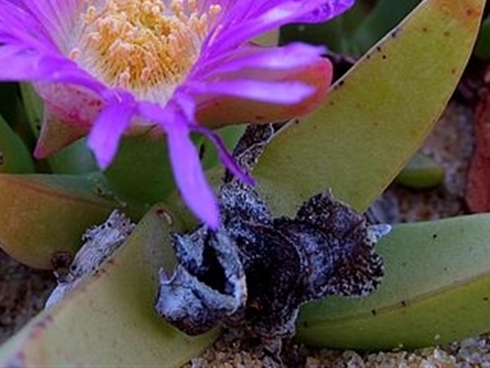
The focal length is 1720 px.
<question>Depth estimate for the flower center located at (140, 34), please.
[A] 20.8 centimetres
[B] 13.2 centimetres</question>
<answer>[A]</answer>
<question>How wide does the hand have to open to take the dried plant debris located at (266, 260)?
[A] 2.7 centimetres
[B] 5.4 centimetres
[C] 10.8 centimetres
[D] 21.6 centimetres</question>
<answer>[A]</answer>
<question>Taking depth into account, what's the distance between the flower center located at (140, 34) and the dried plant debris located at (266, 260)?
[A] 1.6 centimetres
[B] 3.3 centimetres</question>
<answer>[B]</answer>
